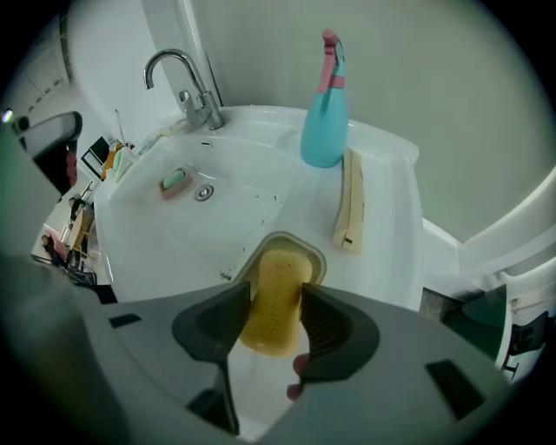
Prompt: From where this photo was taken, how far away is the teal spray bottle? [mm] Roughly is fine. Leave out the unit.
Response: 164

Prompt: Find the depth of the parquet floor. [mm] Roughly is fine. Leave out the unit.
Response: parquet floor not found

